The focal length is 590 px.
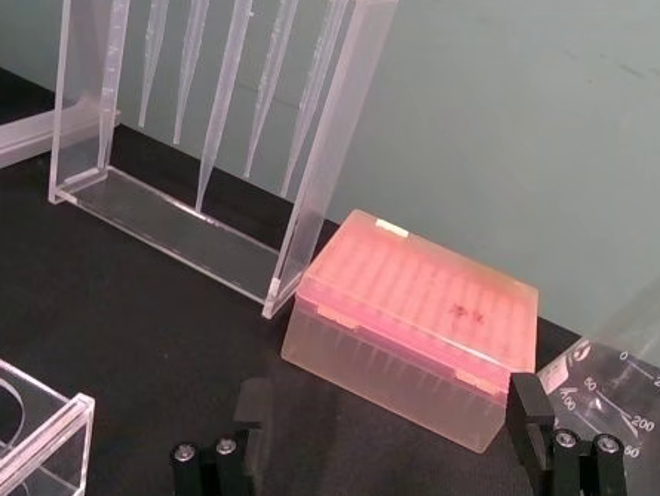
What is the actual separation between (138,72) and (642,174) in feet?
2.15

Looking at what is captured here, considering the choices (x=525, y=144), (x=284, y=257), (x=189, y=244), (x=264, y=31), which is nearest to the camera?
(x=284, y=257)

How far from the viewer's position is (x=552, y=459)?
0.14 metres

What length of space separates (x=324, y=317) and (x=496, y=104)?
1.502 feet

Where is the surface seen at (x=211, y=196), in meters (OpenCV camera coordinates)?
(-0.083, -0.036, 0.412)

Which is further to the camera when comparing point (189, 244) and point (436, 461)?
point (189, 244)

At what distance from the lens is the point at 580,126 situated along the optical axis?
0.62 meters

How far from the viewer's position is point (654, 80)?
1.899 ft

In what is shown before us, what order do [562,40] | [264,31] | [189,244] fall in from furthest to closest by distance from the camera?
[264,31] > [562,40] > [189,244]

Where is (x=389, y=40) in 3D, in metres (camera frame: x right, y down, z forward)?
(0.069, -0.239, 0.657)

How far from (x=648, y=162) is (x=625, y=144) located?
0.106 ft

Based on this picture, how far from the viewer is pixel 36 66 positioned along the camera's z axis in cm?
87.3

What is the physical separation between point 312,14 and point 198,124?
239 millimetres

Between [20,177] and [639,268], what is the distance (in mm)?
645

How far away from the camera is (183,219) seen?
0.37 metres

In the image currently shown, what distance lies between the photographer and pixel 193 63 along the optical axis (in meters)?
0.30

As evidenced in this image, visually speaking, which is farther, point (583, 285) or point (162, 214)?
point (583, 285)

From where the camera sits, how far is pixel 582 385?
10.59 inches

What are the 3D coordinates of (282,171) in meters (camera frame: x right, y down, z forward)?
(-0.063, -0.103, 0.778)

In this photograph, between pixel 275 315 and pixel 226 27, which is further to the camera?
pixel 226 27

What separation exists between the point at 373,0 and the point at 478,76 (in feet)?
1.38

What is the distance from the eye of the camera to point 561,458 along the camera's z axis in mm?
139

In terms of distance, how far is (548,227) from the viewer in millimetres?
693
